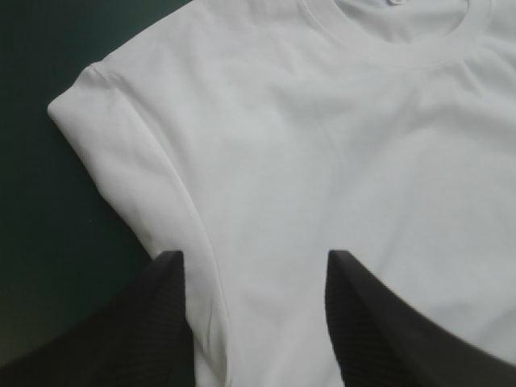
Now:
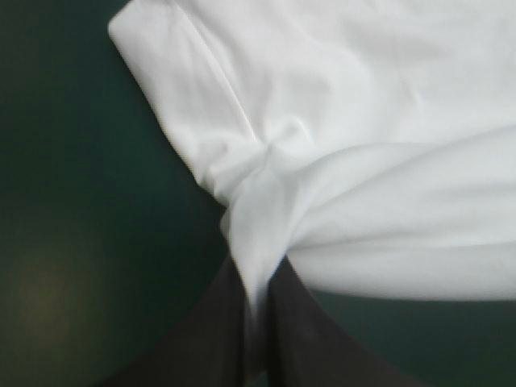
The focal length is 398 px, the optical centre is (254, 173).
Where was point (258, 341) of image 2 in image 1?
on the gripper
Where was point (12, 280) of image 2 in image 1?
out of view
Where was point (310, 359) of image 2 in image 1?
on the gripper
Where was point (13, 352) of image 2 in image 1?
out of view
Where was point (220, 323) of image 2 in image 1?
on the gripper
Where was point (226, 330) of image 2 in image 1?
on the gripper
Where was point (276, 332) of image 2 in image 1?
on the gripper
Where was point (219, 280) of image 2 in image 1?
on the gripper
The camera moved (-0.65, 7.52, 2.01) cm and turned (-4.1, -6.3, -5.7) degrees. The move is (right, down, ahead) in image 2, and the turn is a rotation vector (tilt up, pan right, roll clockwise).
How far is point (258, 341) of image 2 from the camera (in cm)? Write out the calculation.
Same point in image 1: it moves with the camera, so can't triangulate
Depth by eye ≈ 10.1 cm
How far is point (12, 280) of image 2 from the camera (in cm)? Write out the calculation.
Same point in image 1: out of view, so can't triangulate
Depth by eye ≈ 22.4 cm
